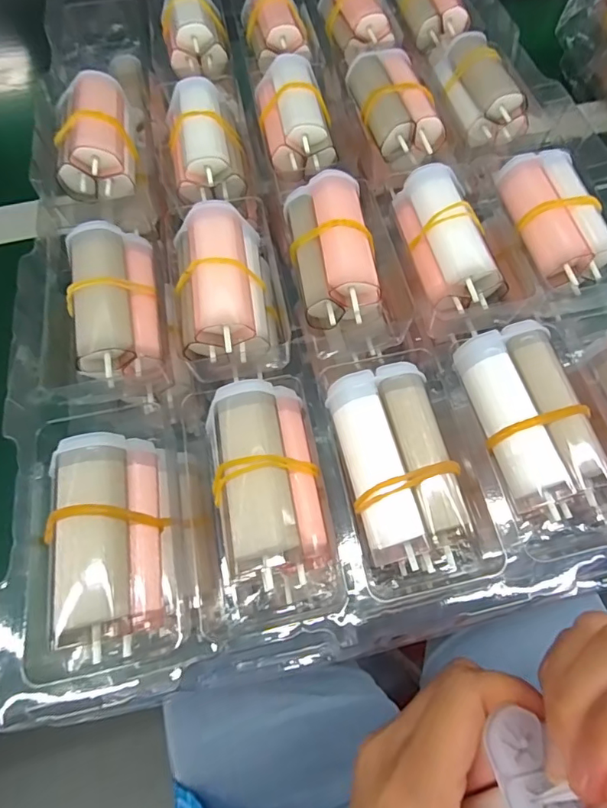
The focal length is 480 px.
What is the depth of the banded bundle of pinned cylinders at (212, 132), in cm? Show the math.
Edge pixels: (200, 76), (211, 196)
True span ≈ 6.3 cm
Span in the image = sqrt((211 - 200)^2 + (196 - 76)^2) = 121 px
Depth = focal length * true span / span in the image = 480 * 6.3 / 121 = 25.0 cm
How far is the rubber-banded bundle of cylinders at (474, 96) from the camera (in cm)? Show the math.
Edge pixels: (455, 36), (508, 143)
True span ≈ 6.7 cm
Span in the image = sqrt((508 - 455)^2 + (143 - 36)^2) = 119 px
Depth = focal length * true span / span in the image = 480 * 6.7 / 119 = 27.0 cm
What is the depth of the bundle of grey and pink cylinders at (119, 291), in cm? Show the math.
Edge pixels: (105, 221), (119, 378)
True span ≈ 6.7 cm
Span in the image = sqrt((119 - 105)^2 + (378 - 221)^2) = 158 px
Depth = focal length * true span / span in the image = 480 * 6.7 / 158 = 20.4 cm
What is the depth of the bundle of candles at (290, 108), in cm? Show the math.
Edge pixels: (277, 55), (310, 174)
True span ≈ 6.6 cm
Span in the image = sqrt((310 - 277)^2 + (174 - 55)^2) = 123 px
Depth = focal length * true span / span in the image = 480 * 6.6 / 123 = 25.8 cm
